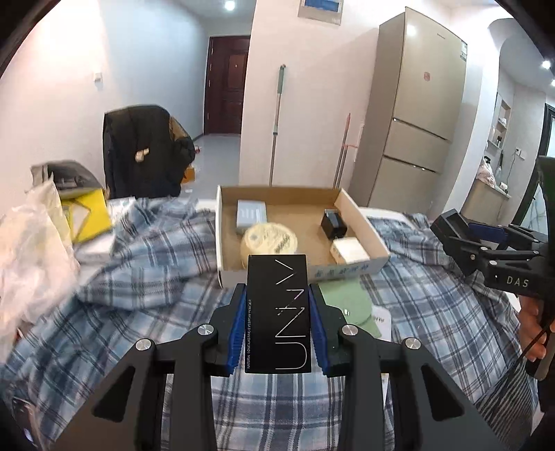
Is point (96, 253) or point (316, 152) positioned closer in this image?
point (96, 253)

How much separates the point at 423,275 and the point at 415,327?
0.393 feet

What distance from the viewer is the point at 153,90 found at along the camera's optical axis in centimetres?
179.6

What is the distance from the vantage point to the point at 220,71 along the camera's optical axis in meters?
3.097

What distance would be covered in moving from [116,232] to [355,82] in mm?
1695

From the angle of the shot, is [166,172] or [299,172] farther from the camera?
[299,172]

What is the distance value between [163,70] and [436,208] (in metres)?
3.371

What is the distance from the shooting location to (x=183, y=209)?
1.166ft

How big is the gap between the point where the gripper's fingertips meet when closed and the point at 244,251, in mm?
119

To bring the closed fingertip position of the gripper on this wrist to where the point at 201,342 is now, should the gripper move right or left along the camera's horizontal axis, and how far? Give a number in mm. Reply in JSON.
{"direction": "left", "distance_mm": 27}

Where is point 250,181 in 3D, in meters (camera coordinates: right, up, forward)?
(-0.221, 0.439, 1.751)

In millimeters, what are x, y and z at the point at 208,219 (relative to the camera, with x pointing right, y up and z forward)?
(-110, 24, 329)

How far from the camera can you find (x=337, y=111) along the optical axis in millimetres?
1369

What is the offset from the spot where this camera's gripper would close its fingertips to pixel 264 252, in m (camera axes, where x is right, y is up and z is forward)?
(-0.014, 0.014, 0.107)

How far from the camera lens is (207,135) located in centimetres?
386.8

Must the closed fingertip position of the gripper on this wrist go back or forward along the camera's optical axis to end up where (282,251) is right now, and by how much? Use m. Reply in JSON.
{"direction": "forward", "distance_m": 0.112}

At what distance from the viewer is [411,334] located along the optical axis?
0.214 meters

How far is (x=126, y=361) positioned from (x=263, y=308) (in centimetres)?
7.1

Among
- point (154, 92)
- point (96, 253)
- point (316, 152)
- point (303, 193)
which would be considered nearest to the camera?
point (96, 253)

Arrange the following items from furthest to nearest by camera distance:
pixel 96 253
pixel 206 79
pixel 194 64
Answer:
pixel 206 79, pixel 194 64, pixel 96 253

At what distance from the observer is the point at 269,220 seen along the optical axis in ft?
1.180

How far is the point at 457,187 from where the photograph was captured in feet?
4.005

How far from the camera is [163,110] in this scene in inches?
40.80

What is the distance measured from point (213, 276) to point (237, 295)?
176 mm

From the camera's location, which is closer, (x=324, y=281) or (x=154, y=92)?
(x=324, y=281)

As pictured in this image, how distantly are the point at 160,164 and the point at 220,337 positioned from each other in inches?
53.32

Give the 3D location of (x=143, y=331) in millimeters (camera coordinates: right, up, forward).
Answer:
(-148, -108, 184)
